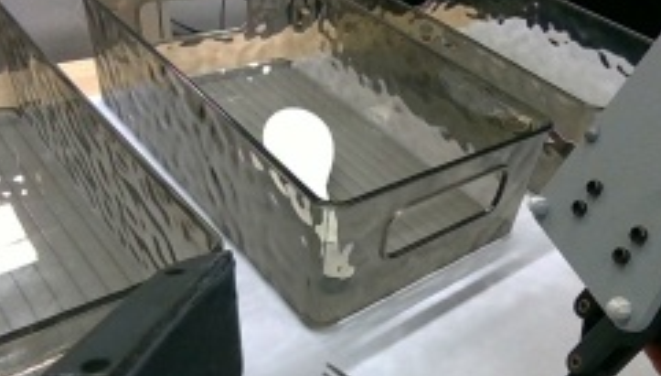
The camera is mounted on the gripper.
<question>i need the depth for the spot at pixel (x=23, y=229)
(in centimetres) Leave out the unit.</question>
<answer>32.1</answer>
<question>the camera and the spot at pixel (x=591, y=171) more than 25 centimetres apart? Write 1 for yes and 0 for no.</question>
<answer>0</answer>
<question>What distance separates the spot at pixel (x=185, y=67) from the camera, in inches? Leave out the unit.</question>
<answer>18.4</answer>
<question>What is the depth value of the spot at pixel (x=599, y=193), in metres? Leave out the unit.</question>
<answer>0.155</answer>
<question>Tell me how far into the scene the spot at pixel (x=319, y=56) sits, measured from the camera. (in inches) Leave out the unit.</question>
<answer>18.6</answer>
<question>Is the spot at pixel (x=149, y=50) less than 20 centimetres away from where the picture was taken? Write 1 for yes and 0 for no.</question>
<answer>0</answer>
